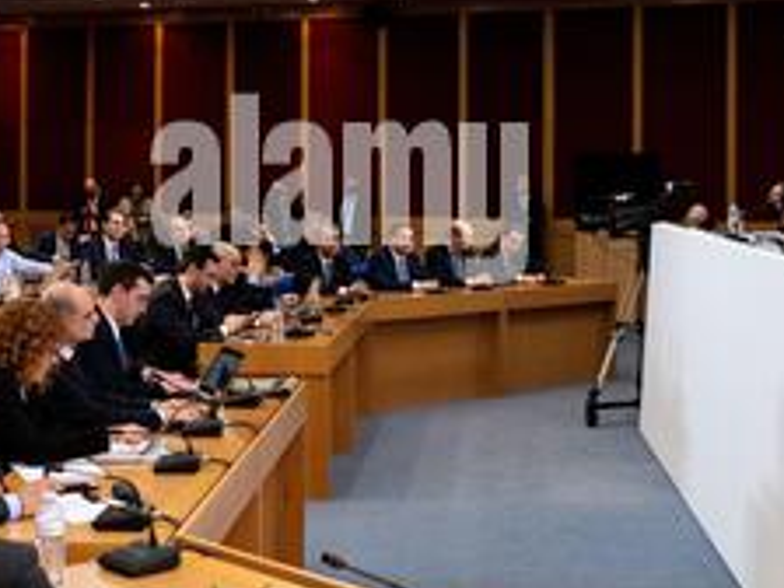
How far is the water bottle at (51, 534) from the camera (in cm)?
308.4
